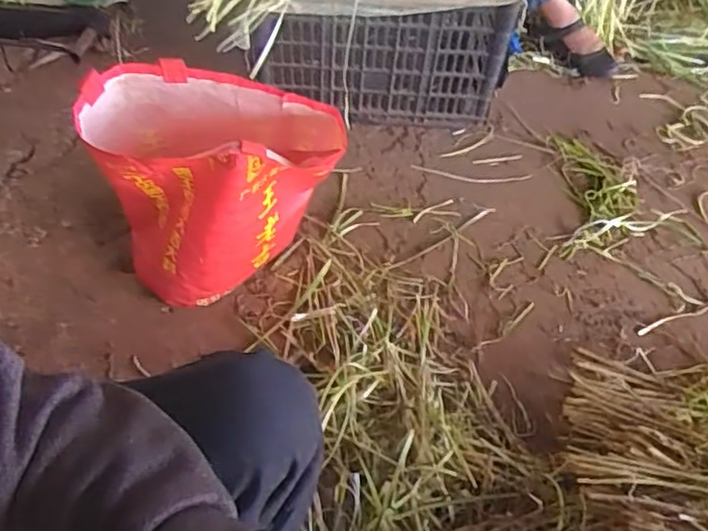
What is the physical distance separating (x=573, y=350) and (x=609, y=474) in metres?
0.262

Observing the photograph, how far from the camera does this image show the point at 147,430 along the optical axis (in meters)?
0.382

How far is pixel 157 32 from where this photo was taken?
4.592 feet

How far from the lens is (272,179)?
896 millimetres

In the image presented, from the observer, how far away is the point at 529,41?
156.9 centimetres

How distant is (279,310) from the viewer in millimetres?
1051

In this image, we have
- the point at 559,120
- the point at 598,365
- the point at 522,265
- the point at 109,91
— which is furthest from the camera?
the point at 559,120

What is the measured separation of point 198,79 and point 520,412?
0.670 meters

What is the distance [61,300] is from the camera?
3.377ft

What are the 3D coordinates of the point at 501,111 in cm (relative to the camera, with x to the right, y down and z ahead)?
(33.5, -35.0, 142.8)

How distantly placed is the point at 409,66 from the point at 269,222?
51.7 cm

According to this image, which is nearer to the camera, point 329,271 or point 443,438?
point 443,438

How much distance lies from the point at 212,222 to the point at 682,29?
1356mm

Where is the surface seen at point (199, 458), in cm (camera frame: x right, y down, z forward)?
(-9.2, 11.5, 37.4)

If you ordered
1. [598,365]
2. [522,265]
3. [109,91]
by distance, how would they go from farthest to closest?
[522,265]
[598,365]
[109,91]

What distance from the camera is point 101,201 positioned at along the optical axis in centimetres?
117.6

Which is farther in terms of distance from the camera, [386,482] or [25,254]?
[25,254]

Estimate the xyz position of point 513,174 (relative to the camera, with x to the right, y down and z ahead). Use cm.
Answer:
(33.3, -18.9, 130.6)

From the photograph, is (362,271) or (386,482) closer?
(386,482)

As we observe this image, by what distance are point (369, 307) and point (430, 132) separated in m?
0.490

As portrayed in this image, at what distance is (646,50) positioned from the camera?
1584 millimetres

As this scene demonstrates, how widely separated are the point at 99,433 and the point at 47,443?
29 mm

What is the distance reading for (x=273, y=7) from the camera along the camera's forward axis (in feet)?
3.672
